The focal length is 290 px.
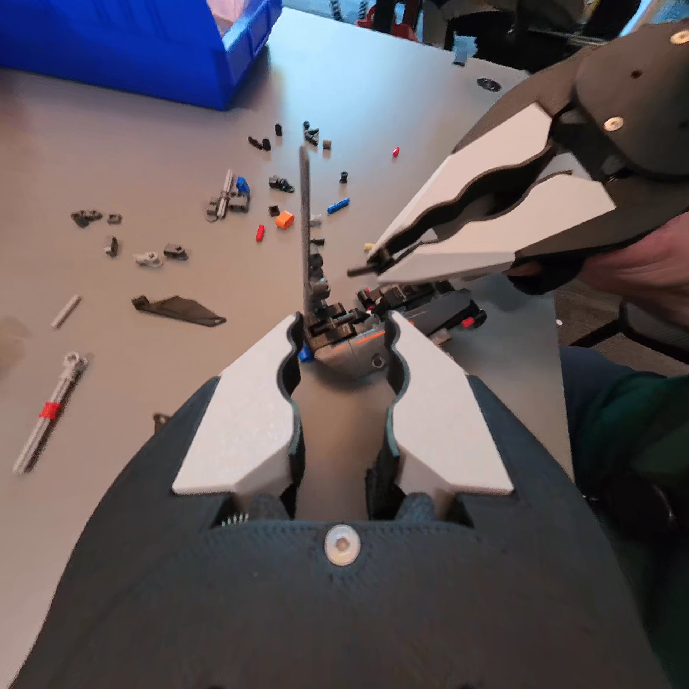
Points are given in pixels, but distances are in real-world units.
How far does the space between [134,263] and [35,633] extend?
200 mm

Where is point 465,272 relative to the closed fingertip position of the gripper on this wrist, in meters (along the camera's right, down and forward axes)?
(0.059, -0.020, -0.011)

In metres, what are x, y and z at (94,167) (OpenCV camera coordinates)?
(-0.213, -0.151, 0.246)

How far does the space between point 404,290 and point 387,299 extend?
0.050 feet

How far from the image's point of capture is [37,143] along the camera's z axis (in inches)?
9.91

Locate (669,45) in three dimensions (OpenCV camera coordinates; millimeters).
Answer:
(133, -122, 119)

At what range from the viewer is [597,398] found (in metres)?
0.292

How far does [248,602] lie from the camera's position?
0.043m

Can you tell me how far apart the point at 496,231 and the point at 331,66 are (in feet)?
1.322

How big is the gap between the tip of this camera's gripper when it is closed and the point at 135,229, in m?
0.190

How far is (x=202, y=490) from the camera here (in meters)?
0.061

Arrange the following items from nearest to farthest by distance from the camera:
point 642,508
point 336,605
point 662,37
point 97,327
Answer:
point 336,605, point 662,37, point 642,508, point 97,327

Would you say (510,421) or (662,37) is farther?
(662,37)

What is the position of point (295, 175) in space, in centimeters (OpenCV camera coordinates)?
(-4.6, -15.9, 27.2)

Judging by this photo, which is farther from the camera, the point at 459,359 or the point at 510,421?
the point at 459,359

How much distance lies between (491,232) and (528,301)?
132mm

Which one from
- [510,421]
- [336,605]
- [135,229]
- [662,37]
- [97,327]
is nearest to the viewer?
[336,605]

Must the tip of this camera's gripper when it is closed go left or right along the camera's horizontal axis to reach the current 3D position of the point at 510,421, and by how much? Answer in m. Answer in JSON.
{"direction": "right", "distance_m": 0.044}

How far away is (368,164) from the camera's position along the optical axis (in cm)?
29.2

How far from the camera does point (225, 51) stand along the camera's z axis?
0.253 meters

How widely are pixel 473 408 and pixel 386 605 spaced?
0.053 meters

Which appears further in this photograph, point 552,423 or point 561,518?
point 552,423

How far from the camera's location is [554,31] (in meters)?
0.337

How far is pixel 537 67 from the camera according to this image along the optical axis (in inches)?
52.77

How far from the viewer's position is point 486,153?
13.8 centimetres

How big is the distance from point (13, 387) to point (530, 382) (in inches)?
12.53

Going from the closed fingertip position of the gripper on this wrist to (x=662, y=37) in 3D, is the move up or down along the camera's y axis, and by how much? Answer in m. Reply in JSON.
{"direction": "up", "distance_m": 0.112}
